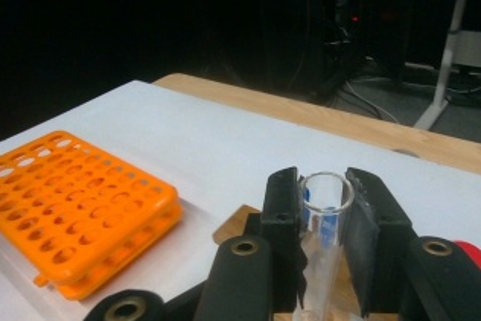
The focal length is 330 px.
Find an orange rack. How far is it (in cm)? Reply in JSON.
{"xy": [81, 210], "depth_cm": 30.9}
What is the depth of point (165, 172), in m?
0.42
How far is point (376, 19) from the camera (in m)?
1.89
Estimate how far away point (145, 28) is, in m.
1.36
